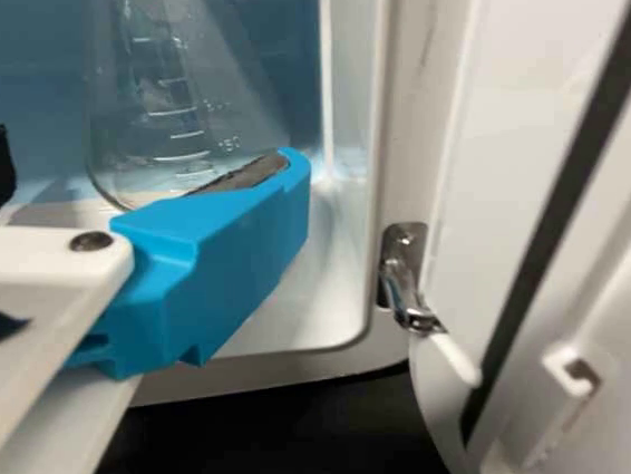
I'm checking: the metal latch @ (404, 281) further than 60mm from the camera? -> Yes
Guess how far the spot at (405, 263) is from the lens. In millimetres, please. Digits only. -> 131
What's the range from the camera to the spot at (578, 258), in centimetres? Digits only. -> 7.2
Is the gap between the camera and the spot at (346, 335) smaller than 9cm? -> No
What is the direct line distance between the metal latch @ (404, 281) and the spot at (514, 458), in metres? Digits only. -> 0.048
